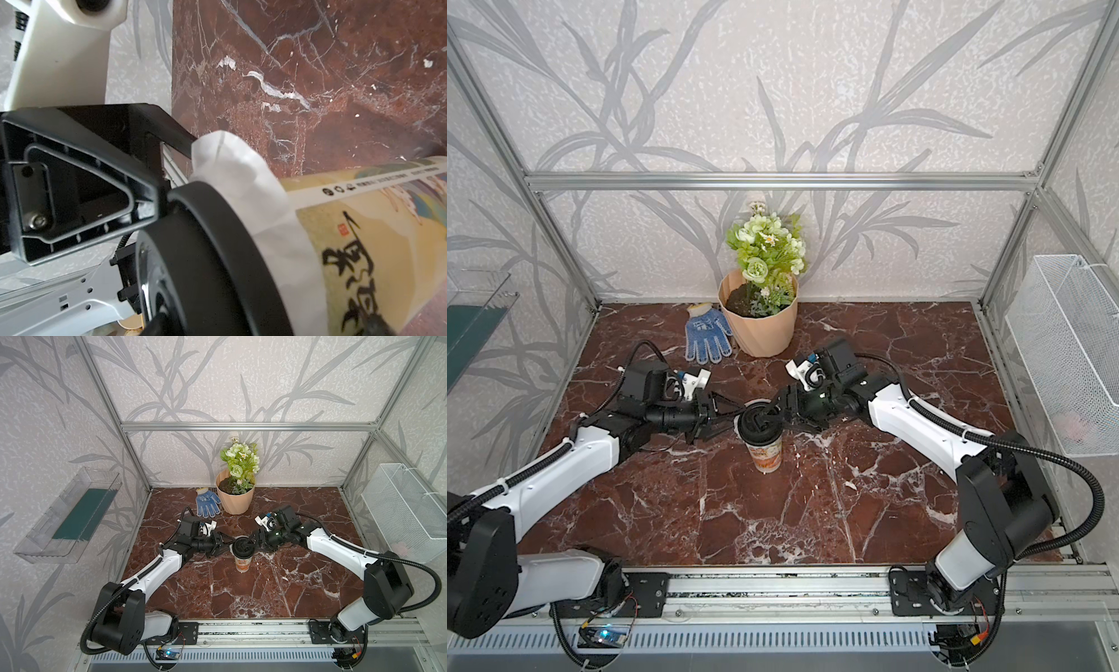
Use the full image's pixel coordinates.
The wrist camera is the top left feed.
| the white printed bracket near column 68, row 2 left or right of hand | Left. |
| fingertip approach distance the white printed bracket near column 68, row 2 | 90 mm. |
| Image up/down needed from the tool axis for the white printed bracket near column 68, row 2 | Up. |
